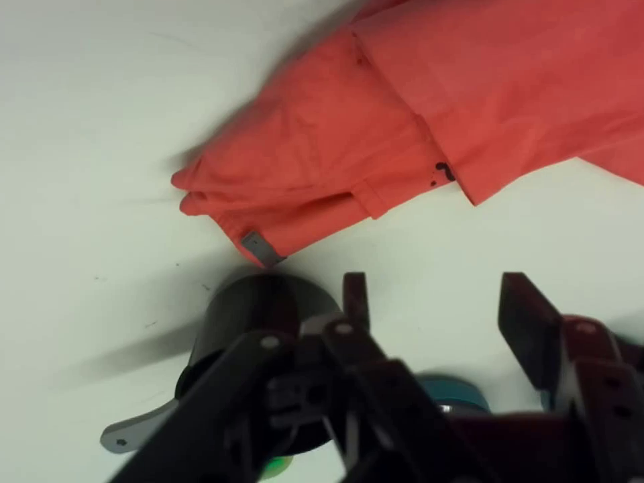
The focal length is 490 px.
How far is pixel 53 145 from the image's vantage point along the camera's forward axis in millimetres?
312

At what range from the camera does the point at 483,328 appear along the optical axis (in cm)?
40.9

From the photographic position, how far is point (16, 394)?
0.42 metres

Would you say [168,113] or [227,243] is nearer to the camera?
[168,113]

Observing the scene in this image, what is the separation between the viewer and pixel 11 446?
17.74 inches

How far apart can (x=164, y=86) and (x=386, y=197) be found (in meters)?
0.15

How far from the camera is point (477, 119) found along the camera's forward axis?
29.3 centimetres

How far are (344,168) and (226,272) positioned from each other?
0.12m

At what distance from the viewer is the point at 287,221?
0.33 metres

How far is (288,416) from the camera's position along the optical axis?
11.8 cm

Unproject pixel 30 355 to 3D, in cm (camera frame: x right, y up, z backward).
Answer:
(-23.0, -9.0, -39.8)

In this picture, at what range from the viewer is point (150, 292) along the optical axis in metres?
0.37

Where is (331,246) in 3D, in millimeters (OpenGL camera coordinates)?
(7, -4, -359)

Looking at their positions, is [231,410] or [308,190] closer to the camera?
[231,410]

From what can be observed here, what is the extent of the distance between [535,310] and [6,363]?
415mm

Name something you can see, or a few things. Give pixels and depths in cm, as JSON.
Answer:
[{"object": "sweatshirt", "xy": [445, 101], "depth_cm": 26.5}]

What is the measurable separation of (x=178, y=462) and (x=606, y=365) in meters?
0.09
